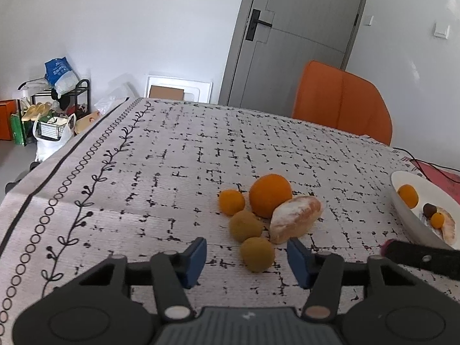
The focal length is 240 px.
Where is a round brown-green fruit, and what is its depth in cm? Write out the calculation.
Position in the image: (256, 251)
Endpoints: (250, 237), (265, 270)
Size in pixels = √((265 - 250)² + (270 - 237)²) = 36 px
True size ≈ 2.8 cm
Distance = focal length · true size / size in pixels = 240 · 2.8 / 36 = 18.7 cm
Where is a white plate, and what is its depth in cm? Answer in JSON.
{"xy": [417, 232], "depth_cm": 24.0}
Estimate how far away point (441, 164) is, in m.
0.820
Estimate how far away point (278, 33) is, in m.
1.407
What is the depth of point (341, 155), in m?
0.419
